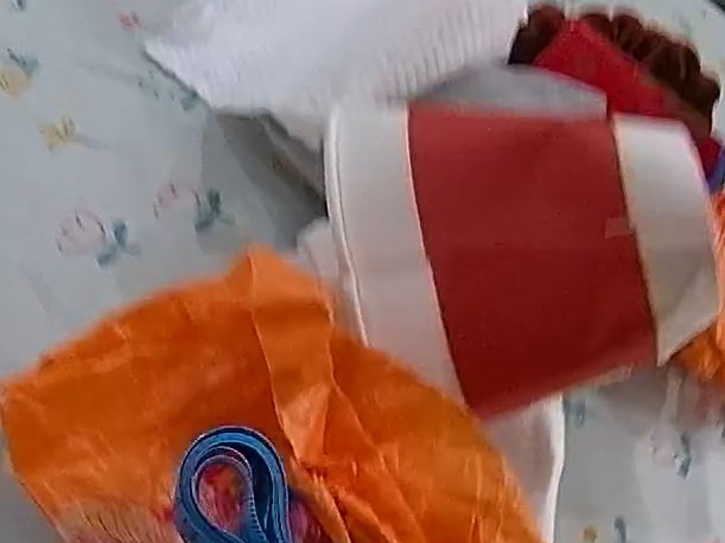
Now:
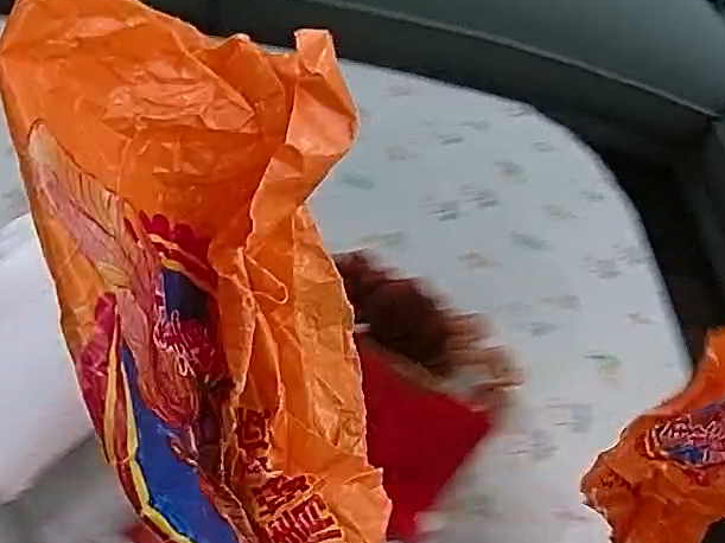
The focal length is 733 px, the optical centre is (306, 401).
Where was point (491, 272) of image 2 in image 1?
hidden
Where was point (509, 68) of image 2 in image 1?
out of view
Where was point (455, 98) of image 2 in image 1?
out of view
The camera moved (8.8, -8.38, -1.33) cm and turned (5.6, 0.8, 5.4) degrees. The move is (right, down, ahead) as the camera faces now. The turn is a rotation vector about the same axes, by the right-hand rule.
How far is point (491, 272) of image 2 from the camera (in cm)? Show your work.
Match in image 1: hidden, so can't triangulate
Depth: about 35.7 cm
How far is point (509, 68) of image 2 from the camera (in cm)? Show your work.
Match in image 1: out of view, so can't triangulate
Depth: about 79.1 cm
